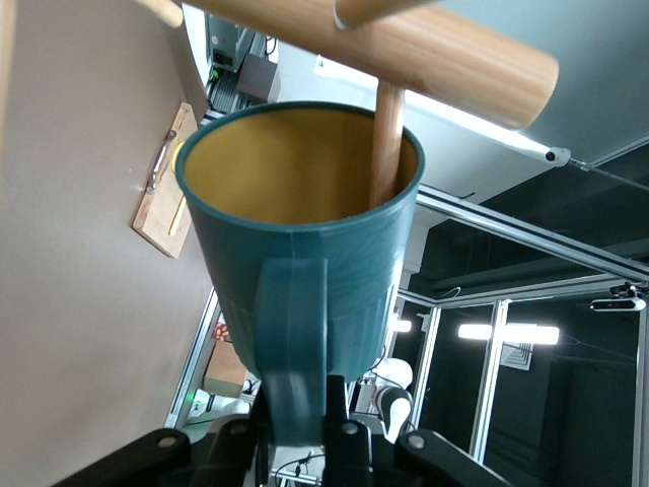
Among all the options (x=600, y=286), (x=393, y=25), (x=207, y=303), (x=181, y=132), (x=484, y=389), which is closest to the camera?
(x=393, y=25)

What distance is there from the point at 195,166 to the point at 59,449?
716 mm

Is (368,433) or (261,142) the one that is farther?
(261,142)

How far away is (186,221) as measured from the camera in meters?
0.909

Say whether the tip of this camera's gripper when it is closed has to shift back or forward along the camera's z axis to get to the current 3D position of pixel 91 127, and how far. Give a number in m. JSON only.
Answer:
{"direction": "forward", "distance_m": 0.262}

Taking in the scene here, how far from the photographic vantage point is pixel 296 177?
0.165 metres

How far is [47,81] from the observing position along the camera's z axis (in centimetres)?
33.4

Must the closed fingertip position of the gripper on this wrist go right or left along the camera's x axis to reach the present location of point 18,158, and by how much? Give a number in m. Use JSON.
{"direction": "left", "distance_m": 0.251}

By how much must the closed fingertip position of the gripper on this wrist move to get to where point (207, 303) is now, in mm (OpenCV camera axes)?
(-626, 234, 1914)

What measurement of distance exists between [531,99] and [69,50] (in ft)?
1.311

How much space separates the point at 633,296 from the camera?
106.8 centimetres

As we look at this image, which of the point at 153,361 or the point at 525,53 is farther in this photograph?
the point at 153,361

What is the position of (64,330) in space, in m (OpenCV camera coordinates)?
(-0.345, 0.108, 0.510)

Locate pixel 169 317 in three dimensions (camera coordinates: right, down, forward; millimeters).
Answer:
(-473, 207, 1176)

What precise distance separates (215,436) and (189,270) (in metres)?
1.223

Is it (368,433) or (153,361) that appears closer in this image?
(368,433)

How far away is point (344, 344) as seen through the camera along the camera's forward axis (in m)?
0.133

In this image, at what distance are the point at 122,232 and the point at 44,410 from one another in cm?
26.3

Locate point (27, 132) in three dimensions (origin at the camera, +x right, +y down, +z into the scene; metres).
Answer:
(-0.255, -0.098, 0.331)

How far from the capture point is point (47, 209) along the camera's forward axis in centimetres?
39.1

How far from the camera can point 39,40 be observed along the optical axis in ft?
1.024

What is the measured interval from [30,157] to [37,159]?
1.0 cm

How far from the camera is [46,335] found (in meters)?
0.466

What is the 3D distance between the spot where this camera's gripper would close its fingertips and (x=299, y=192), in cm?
8.6

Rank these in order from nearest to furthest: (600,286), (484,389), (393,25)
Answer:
(393,25), (600,286), (484,389)

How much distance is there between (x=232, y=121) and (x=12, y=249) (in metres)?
0.337

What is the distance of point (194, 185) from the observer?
128 mm
